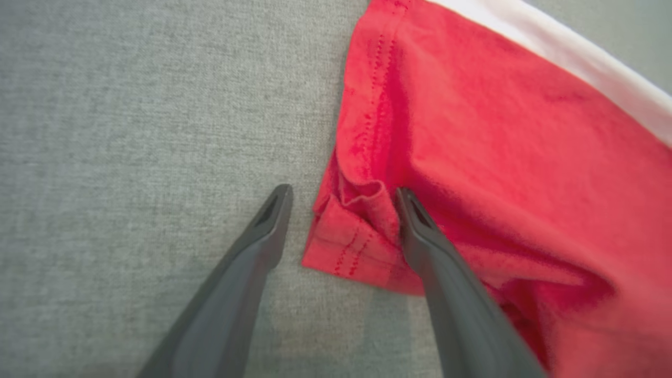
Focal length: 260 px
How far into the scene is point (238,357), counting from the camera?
6.1cm
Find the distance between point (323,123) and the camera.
10.9cm
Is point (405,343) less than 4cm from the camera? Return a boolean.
false
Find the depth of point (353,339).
9.1cm
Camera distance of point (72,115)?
8.6cm
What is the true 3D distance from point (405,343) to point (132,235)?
10.4cm
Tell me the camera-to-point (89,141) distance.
8.5cm
